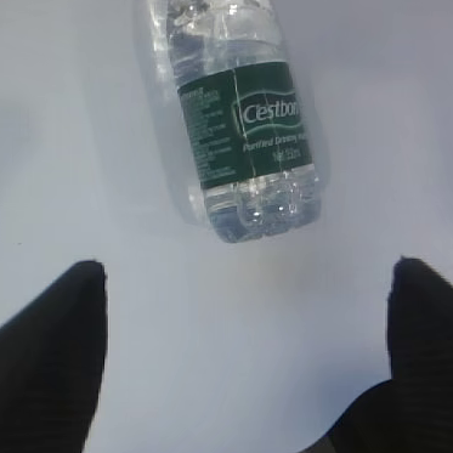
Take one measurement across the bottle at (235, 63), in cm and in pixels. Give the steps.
Physical span ≈ 5.6 cm
Edge pixels: (175, 79), (284, 52)
Span in the image = √((284 − 175)² + (79 − 52)²) = 112 px
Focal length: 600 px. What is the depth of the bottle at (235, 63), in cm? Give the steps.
Depth = focal length × physical span / span in the image = 600 × 5.6 / 112 = 30.0 cm
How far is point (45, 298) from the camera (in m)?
0.100
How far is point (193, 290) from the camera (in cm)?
33.4
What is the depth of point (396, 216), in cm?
34.5
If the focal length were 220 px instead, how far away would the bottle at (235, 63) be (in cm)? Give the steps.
Depth = focal length × physical span / span in the image = 220 × 5.6 / 112 = 11.0 cm
